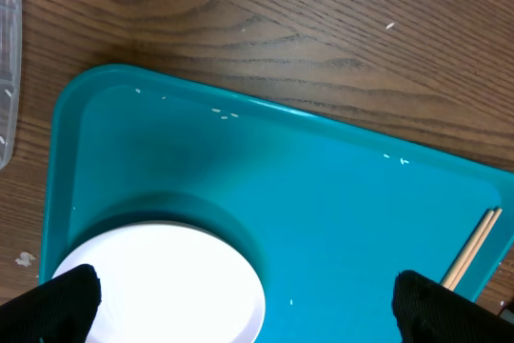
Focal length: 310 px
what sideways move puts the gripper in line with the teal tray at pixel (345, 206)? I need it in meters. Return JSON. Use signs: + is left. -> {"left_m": -0.087}
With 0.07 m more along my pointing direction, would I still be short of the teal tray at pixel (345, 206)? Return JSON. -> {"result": true}
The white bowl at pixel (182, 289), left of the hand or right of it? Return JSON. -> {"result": "left"}
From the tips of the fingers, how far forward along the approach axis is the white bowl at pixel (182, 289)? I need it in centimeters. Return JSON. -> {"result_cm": 13.8}
